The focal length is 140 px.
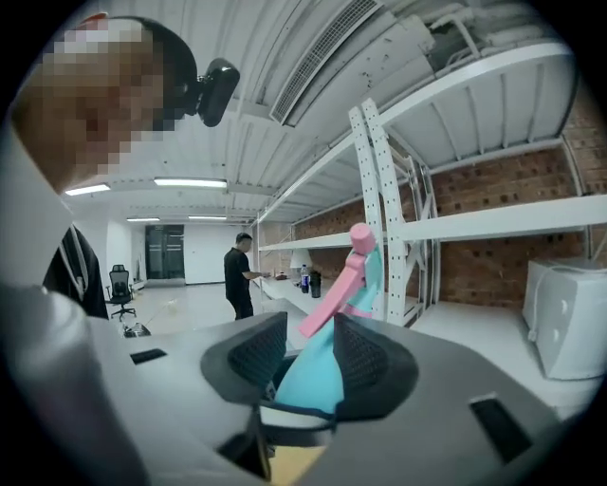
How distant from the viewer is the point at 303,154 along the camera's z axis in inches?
81.57

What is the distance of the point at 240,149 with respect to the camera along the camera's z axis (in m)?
1.793

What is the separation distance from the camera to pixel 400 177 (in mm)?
848

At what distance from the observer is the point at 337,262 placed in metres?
1.595

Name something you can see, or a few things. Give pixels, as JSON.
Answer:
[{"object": "person", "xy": [239, 276]}, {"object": "pink trigger", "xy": [332, 294]}]

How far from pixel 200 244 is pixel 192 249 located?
15.59 inches

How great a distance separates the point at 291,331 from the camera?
128.0 centimetres

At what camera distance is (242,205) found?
435.8 cm

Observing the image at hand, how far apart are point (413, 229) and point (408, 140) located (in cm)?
47.8

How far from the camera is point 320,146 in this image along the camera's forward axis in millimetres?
1616

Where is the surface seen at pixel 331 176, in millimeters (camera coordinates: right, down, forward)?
(158, -442, 871)

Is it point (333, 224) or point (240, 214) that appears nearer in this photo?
point (333, 224)

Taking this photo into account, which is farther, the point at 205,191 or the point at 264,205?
the point at 264,205

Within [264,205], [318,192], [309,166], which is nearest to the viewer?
[318,192]

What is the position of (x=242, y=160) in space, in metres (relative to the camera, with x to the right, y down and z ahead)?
(-1.093, -1.401, 2.088)

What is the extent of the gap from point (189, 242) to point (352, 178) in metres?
6.346

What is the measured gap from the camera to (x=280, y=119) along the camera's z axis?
3.551 ft

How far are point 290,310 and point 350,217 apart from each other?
134.5cm
